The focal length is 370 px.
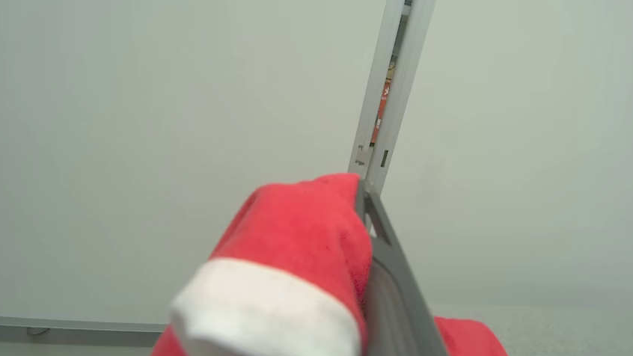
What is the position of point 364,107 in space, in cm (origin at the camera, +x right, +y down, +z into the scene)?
(8.6, -12.7, 65.0)

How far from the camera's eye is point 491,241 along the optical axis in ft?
2.585

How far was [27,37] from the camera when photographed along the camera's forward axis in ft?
1.755

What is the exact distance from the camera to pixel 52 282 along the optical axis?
2.259 ft

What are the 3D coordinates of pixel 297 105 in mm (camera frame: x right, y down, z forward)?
(-32, -126, 632)

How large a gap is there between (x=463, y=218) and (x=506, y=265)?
0.581ft

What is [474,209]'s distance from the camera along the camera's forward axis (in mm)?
753

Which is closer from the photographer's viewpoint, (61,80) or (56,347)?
(61,80)

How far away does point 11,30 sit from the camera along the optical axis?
1.731 feet

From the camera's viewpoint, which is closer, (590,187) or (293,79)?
(293,79)

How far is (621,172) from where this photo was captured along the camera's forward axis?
0.762m

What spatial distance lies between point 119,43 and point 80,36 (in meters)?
0.054

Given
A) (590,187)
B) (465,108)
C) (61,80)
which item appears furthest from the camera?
(590,187)

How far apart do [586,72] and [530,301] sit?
0.538m

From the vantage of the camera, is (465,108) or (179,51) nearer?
(179,51)

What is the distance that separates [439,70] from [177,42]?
441 mm

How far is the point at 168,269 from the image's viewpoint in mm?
712

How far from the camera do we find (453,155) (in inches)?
27.63

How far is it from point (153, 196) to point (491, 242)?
27.19 inches

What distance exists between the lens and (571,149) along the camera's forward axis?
726 mm

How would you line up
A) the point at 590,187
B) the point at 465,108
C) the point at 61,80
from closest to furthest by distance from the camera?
1. the point at 61,80
2. the point at 465,108
3. the point at 590,187

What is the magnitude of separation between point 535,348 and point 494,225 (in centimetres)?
36.5

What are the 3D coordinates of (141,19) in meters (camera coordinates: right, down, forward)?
(-0.262, -0.237, 0.548)
